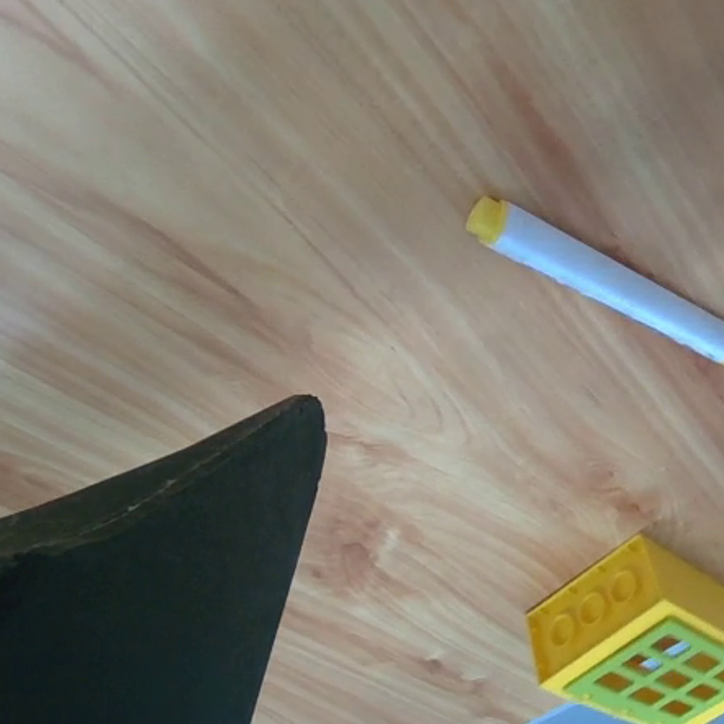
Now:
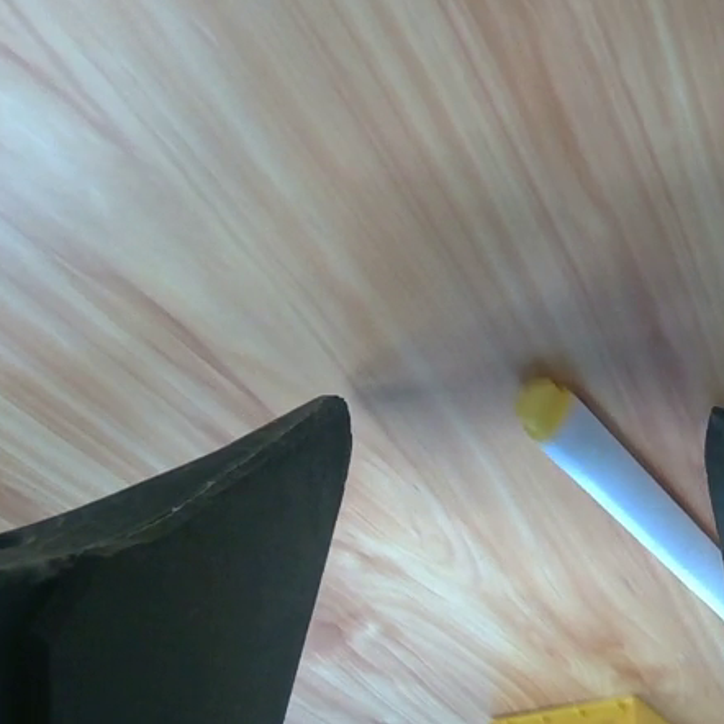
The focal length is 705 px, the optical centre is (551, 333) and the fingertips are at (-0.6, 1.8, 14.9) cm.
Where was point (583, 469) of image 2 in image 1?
[533, 248]
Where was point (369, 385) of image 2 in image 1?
[323, 241]
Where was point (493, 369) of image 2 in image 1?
[421, 193]
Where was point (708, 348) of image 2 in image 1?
[582, 128]
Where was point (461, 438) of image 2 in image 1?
[415, 279]
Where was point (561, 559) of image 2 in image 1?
[529, 385]
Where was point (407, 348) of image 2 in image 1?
[348, 194]
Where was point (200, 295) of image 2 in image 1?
[171, 196]
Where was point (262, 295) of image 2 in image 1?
[223, 180]
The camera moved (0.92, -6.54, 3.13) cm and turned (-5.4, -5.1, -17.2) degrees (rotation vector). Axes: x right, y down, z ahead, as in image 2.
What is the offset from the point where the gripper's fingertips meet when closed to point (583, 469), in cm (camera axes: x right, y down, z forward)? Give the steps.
Match in image 1: (533, 248)
Lens distortion: small
Without the rotation = (533, 248) rotated by (5.4, 5.1, 17.2) degrees = (632, 188)
Disparity in y = 188 − 469 = -281 px
Pixels from centre = 188 − 333 = -145 px
Depth = (focal length × move down − pixels from centre × move ahead) ÷ disparity = (705 × (-6.54) − (-145) × 3.13) ÷ (-281) = (-4610.7 − (-453.85)) ÷ (-281) = -4156.85 ÷ (-281) = 14.8 cm
Right of the camera = (x − centre x) × depth ÷ focal length = (583 − 551) × 14.8 ÷ 705 = 0.7 cm
Down from the camera = (y − centre y) × depth ÷ focal length = (469 − 333) × 14.8 ÷ 705 = 2.9 cm
Offset = (right, down, depth) − fingertips = (0.7, 2.9, 14.8) − (-0.6, 1.8, 14.9) = (1.3, 1.1, -0.1) cm
Between the fingers? yes
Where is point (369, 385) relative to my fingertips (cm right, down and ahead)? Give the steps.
Match in image 1: (323, 241)
Lens distortion: small
Without the rotation = (323, 241) rotated by (5.4, 5.1, 17.2) degrees = (433, 122)
Disparity in y = 122 − 385 = -263 px
Pixels from centre = 122 − 333 = -211 px
Depth = (focal length × move down − pixels from centre × move ahead) ÷ disparity = (705 × (-6.54) − (-211) × 3.13) ÷ (-263) = (-4610.7 − (-660.43)) ÷ (-263) = -3950.27 ÷ (-263) = 15.0 cm
Right of the camera = (x − centre x) × depth ÷ focal length = (369 − 551) × 15.0 ÷ 705 = -3.9 cm
Down from the camera = (y − centre y) × depth ÷ focal length = (385 − 333) × 15.0 ÷ 705 = 1.1 cm
Offset = (right, down, depth) − fingertips = (-3.9, 1.1, 15.0) − (-0.6, 1.8, 14.9) = (-3.3, -0.7, 0.1) cm
Between the fingers? maybe
